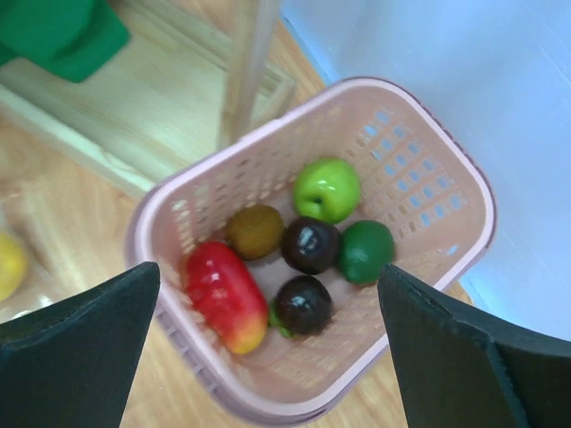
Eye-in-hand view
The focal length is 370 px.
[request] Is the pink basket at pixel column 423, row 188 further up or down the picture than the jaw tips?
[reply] Up.
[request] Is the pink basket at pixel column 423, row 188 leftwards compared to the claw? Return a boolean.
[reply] False
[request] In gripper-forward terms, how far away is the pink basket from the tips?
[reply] Roughly 197 millimeters.
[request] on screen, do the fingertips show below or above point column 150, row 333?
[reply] Above.
